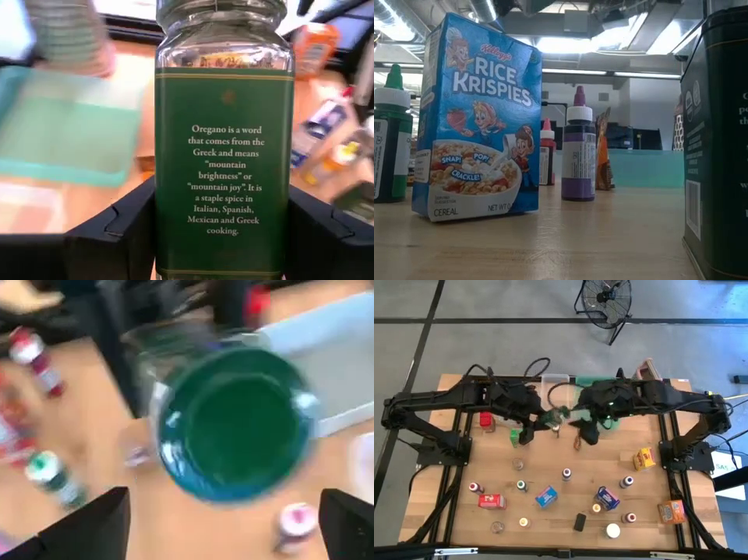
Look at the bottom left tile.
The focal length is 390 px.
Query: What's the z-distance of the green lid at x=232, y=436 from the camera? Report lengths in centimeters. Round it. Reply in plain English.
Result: The green lid at x=232, y=436 is at a depth of 11 centimeters.
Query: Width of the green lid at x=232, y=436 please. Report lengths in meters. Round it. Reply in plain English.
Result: The breadth of the green lid at x=232, y=436 is about 0.04 meters.
